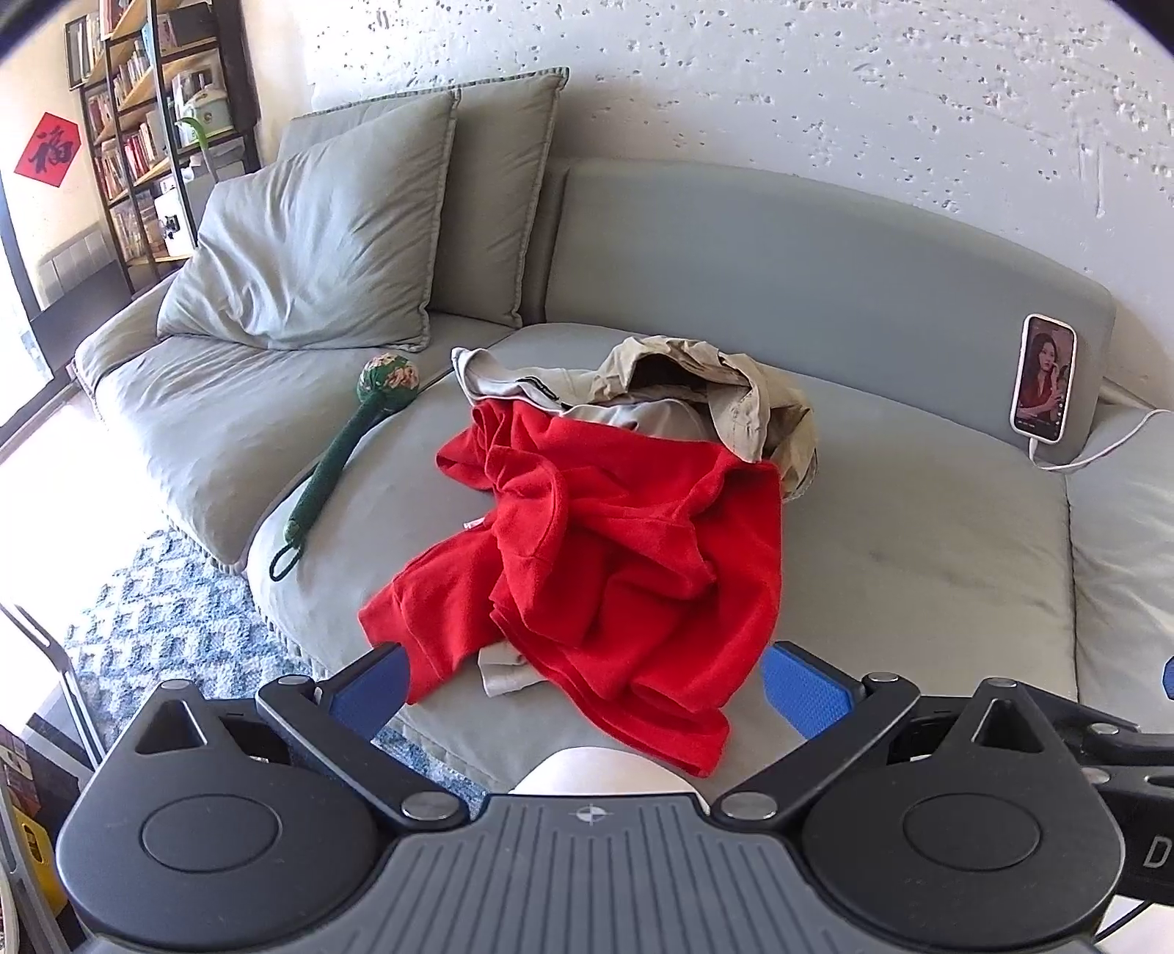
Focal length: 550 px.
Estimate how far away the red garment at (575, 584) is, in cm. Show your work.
Physical size ≈ 17.5 cm
Edge pixels: (551, 680), (616, 428)
Size in the image = √((616 - 551)² + (680 - 428)²) = 260 px
Depth = focal length · physical size / size in the image = 550 · 17.5 / 260 = 37.0 cm
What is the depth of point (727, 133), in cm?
70.5
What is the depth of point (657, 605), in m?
0.34
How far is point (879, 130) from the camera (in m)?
0.57
